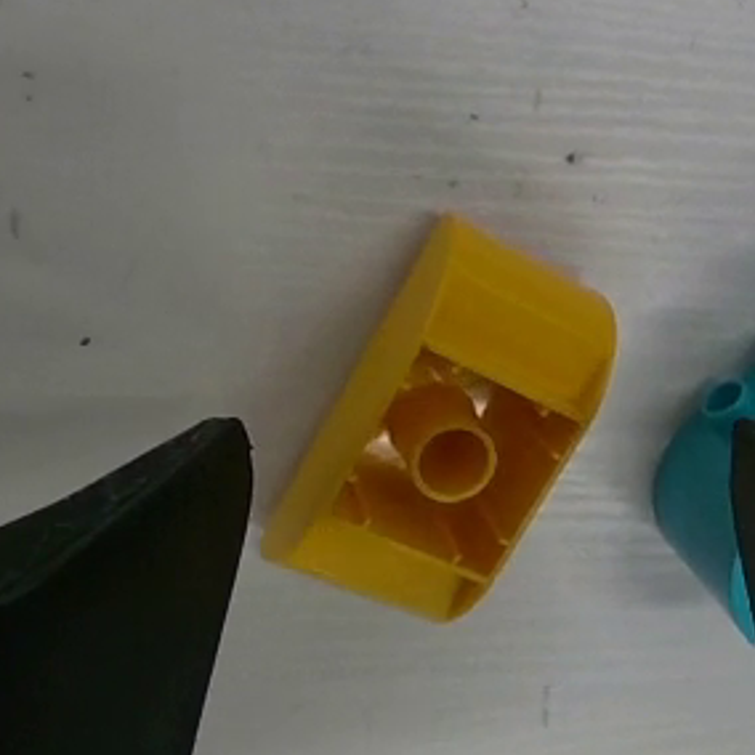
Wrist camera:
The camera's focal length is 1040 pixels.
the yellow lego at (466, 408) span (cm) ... 5.9
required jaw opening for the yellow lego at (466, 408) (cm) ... 3.5
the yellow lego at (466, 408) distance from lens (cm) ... 16.0
